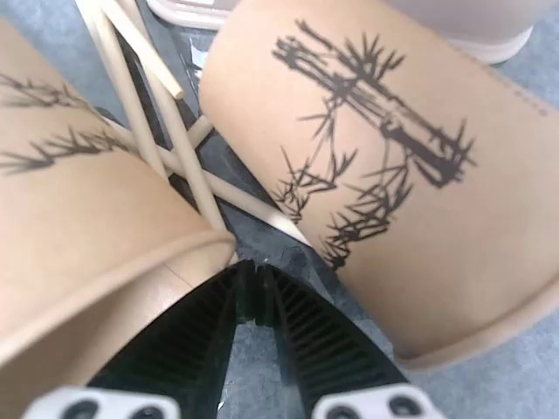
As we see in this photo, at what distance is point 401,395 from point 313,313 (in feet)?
0.117

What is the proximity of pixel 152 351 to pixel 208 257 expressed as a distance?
0.181 feet

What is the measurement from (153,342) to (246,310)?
3.6 cm

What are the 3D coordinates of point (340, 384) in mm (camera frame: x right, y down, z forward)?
(11, 37, 83)

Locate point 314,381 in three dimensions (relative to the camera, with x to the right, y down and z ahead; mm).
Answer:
(6, 37, 84)

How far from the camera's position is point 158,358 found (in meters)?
0.088

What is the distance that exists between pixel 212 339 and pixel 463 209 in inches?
2.64

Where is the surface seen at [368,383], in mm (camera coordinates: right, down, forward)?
(17, 37, 83)

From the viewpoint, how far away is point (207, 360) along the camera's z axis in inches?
3.57

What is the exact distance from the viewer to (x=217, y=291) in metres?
0.116

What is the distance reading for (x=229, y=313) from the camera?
0.109m

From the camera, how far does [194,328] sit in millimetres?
100

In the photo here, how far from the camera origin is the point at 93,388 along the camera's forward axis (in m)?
0.077

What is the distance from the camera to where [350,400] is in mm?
74

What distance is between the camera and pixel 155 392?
0.262ft

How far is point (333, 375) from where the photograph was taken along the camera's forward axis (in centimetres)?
8.6
